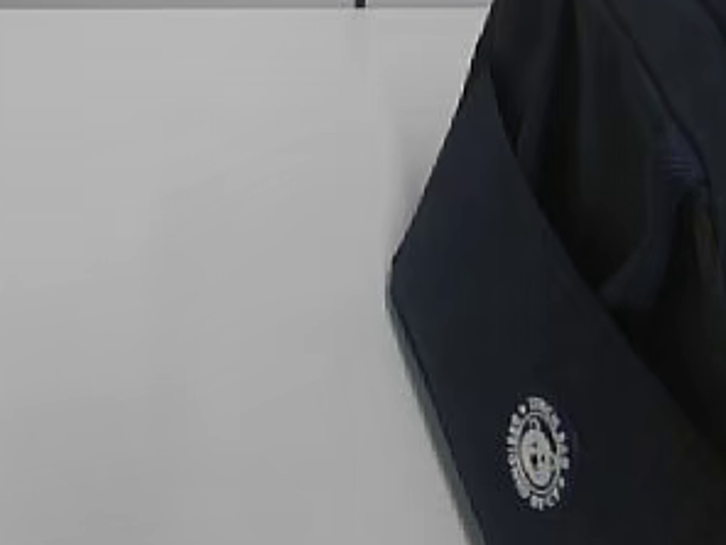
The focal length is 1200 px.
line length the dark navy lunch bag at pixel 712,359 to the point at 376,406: 17.3 cm
